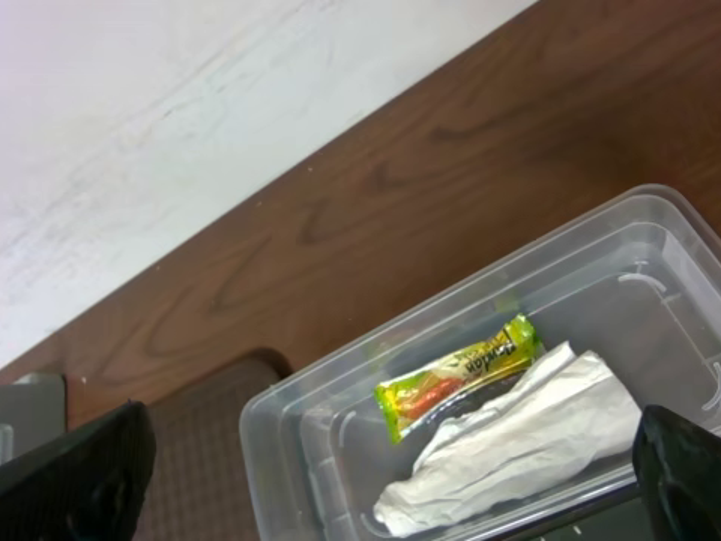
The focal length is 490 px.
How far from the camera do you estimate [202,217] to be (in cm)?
58.4

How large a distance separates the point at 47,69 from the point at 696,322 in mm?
512

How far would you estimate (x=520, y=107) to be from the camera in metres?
0.43

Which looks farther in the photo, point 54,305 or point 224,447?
point 54,305

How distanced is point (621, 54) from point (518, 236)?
17.8 cm

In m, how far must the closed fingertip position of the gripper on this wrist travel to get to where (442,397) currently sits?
0.28

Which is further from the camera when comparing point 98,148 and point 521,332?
point 98,148

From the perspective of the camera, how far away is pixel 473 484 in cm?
33.1

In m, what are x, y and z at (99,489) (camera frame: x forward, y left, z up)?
(0.084, 0.044, -0.037)

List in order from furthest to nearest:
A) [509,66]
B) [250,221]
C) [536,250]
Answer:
[250,221] > [509,66] > [536,250]

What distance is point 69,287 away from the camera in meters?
0.63

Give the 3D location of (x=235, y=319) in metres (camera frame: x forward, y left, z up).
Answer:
(0.529, 0.133, -0.052)

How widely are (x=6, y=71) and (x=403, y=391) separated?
390 mm

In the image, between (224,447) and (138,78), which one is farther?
(224,447)

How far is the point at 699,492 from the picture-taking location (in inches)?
2.84

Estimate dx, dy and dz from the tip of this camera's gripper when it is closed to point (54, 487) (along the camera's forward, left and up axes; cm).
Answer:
(-2.1, 5.0, 0.2)

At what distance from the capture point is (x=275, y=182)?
56.2 centimetres

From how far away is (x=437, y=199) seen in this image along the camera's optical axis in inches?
17.55

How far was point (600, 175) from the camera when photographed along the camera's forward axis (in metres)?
0.38

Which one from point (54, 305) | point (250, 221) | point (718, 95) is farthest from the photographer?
point (54, 305)

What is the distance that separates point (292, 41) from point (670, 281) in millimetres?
357

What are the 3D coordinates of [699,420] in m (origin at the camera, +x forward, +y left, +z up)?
(0.290, -0.211, -0.093)

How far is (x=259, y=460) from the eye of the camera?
13.94 inches

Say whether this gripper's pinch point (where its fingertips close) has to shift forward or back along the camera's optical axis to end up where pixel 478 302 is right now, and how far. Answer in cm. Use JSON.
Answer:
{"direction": "forward", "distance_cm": 23.4}

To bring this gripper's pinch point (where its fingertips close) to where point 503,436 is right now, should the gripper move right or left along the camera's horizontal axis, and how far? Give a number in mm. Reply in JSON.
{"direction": "right", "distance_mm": 93}

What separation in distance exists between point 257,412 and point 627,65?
1.327 feet

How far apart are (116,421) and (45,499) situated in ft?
0.07
